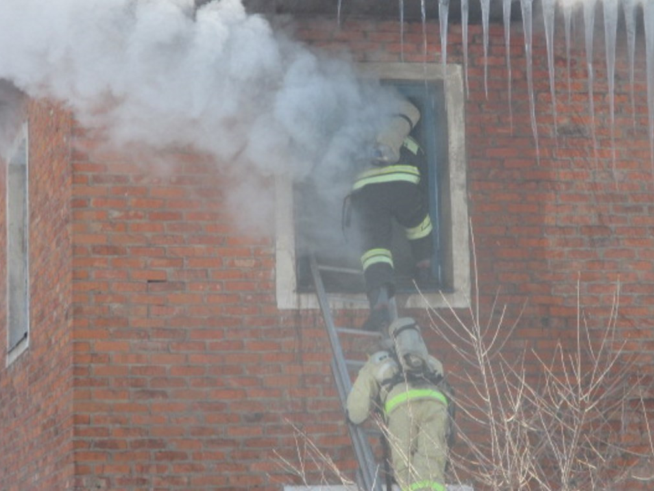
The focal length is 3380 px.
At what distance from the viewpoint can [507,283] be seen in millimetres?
19759

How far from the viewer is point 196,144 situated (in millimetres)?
19271

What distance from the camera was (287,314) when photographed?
19.1 m

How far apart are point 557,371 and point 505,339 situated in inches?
17.1

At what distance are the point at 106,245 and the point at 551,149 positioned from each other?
289 centimetres

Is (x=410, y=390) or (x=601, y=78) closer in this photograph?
(x=410, y=390)

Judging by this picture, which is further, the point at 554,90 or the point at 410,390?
the point at 554,90

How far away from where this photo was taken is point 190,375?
18834 millimetres

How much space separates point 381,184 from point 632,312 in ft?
6.71

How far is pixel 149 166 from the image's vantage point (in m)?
19.2

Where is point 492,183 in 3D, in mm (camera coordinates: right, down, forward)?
(980, -366, 19978)

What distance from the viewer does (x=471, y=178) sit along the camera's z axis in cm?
1995

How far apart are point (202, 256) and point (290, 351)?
734 millimetres

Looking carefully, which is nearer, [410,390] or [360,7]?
[410,390]

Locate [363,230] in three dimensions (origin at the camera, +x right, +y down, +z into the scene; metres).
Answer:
(0.20, -0.08, 18.92)

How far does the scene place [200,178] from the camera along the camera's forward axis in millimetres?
19224

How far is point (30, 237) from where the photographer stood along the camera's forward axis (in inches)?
844

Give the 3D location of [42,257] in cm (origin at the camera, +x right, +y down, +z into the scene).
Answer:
(-173, 7, 2057)

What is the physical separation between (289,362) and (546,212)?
6.42 feet

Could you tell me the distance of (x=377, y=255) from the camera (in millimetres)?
18436

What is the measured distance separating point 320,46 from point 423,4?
664 millimetres
